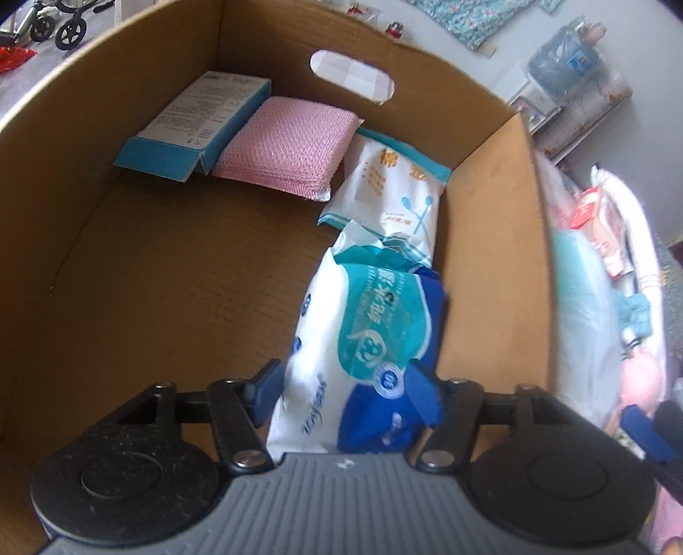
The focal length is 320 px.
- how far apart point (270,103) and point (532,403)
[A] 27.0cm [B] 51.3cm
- A
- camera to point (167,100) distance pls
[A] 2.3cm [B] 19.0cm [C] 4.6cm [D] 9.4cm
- B
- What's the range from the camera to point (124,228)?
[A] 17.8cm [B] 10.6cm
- A
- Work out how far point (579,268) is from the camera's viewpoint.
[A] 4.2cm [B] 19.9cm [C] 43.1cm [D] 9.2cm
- B
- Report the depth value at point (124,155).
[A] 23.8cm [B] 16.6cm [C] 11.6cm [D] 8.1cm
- B
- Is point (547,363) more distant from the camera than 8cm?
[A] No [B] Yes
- B
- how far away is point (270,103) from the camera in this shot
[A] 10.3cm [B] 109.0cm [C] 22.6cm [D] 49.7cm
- C
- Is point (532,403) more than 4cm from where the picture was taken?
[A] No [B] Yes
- B
